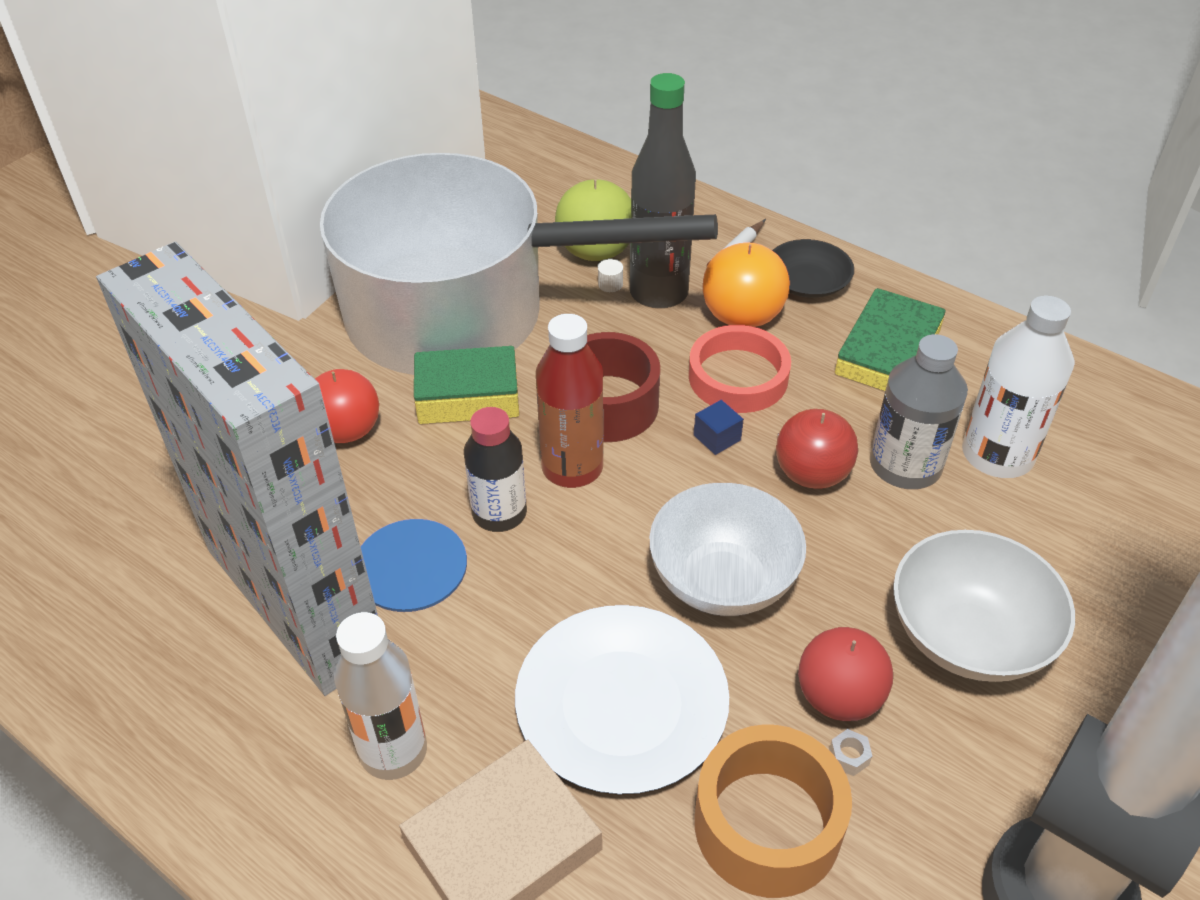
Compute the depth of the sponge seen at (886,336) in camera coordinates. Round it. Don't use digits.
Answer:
one hundred nine centimetres
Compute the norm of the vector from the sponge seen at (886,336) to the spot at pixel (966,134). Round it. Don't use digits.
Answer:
one hundred seventy-eight centimetres
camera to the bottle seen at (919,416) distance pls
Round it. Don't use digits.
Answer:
ninety-three centimetres
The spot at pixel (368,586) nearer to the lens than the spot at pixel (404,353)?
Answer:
yes
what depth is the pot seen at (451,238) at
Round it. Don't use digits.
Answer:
one hundred twenty-one centimetres
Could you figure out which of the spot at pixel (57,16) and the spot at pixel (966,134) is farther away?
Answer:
the spot at pixel (966,134)
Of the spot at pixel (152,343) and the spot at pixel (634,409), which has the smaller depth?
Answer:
the spot at pixel (152,343)
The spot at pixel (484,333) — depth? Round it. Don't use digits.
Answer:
one hundred seven centimetres
